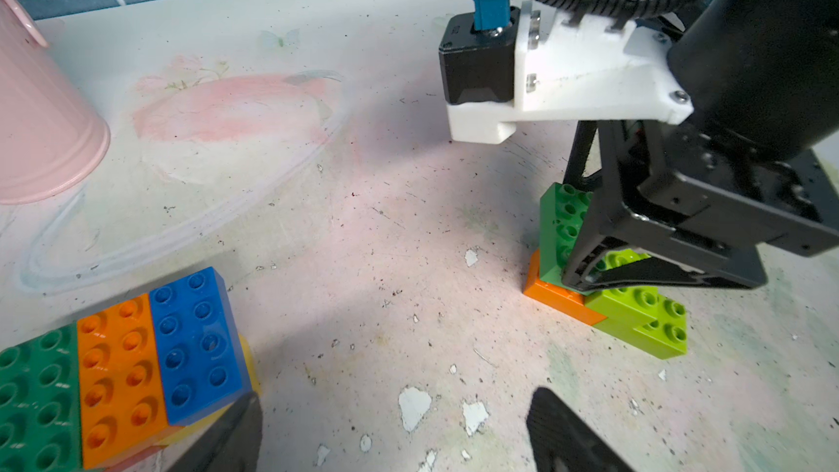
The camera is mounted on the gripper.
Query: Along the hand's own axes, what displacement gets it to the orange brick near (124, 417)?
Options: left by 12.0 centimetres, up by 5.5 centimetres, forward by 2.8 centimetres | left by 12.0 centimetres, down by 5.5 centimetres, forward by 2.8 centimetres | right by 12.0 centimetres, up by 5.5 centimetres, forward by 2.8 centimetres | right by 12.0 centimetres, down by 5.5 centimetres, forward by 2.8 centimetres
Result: left by 12.0 centimetres, down by 5.5 centimetres, forward by 2.8 centimetres
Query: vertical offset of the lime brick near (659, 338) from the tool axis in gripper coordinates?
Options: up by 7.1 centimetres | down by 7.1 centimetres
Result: down by 7.1 centimetres
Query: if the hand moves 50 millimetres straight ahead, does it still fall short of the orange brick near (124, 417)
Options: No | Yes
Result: No
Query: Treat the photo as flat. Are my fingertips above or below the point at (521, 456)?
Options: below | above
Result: above
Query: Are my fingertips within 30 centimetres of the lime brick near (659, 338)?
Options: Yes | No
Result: Yes
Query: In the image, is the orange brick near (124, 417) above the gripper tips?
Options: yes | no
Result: no
